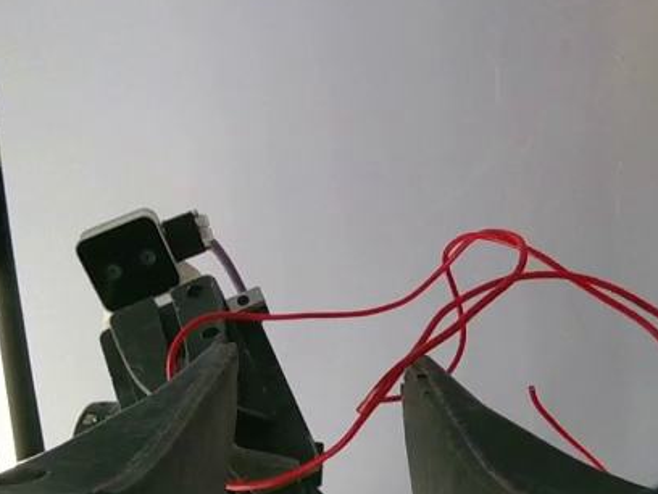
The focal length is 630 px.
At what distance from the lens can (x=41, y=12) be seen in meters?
0.81

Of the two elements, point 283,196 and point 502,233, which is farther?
point 283,196

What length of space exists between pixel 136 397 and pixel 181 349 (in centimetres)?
3.5

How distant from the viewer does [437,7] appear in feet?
2.41

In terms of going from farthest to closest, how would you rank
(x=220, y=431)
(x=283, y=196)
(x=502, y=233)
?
(x=283, y=196) → (x=502, y=233) → (x=220, y=431)

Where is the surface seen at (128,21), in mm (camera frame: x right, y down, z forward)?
(-246, -274, 789)

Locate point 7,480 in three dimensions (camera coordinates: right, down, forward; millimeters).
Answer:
(-37, 27, 70)

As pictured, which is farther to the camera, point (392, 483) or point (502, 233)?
point (392, 483)

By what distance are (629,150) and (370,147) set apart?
29.2cm

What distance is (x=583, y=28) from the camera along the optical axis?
71.3 centimetres

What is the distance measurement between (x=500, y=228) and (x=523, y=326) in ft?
0.39

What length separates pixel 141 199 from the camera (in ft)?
2.63

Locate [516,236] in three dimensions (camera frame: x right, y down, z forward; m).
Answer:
(0.214, -0.011, 0.721)

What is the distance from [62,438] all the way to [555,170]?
709mm

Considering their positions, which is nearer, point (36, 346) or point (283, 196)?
point (283, 196)

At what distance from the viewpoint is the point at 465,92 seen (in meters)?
0.74

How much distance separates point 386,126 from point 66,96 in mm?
405

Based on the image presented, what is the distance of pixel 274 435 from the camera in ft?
0.85

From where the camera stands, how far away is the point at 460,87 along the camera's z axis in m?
0.74

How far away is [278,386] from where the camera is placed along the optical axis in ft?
0.91

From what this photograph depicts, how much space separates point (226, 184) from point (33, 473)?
722 millimetres

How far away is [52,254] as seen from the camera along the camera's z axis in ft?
2.69

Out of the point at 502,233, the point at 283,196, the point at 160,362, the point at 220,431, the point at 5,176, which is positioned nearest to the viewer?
the point at 220,431
